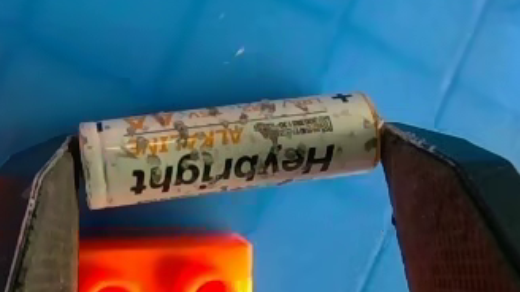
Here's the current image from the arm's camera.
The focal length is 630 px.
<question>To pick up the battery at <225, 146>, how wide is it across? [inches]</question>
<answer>I'd put it at 0.5 in.</answer>
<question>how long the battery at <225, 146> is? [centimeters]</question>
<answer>Roughly 5.0 cm.</answer>
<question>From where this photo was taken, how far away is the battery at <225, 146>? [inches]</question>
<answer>I'd say 4.0 in.</answer>
